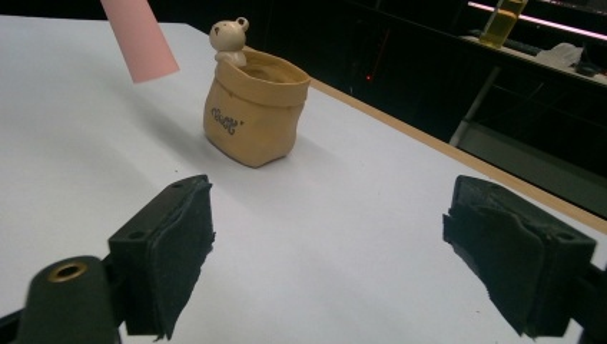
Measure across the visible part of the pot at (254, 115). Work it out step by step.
Real size ≈ 8.1 cm
Edge pixels: (209, 89), (306, 96)
Size in the image = √((306 - 209)² + (96 - 89)²) = 97 px
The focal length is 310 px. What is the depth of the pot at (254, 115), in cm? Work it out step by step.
Depth = focal length × real size / size in the image = 310 × 8.1 / 97 = 25.9 cm
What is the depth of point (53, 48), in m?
0.373
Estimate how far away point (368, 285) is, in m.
0.191
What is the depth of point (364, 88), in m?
1.899
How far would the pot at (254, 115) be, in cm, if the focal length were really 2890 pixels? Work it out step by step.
Depth = focal length × real size / size in the image = 2890 × 8.1 / 97 = 241.3 cm
